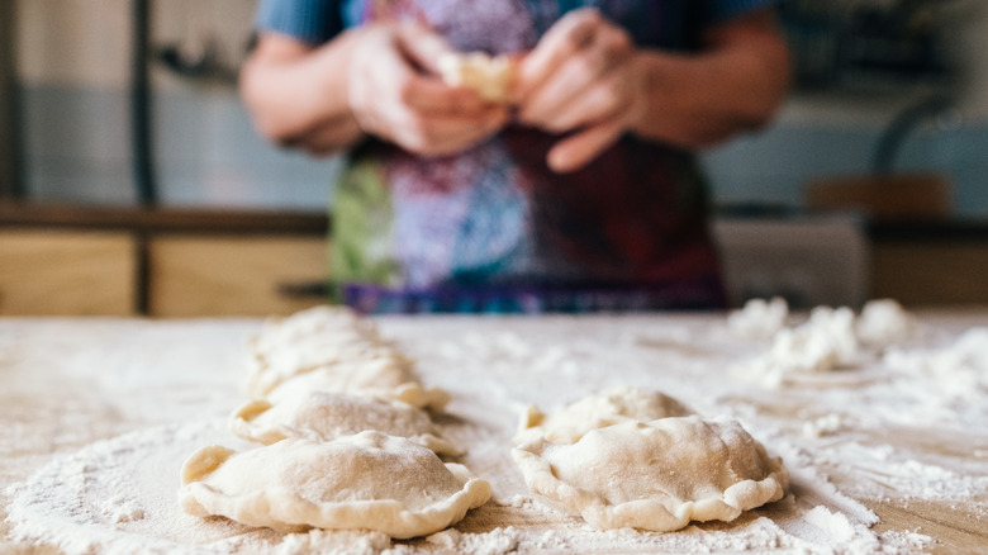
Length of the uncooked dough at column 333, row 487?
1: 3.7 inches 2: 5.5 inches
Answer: 1
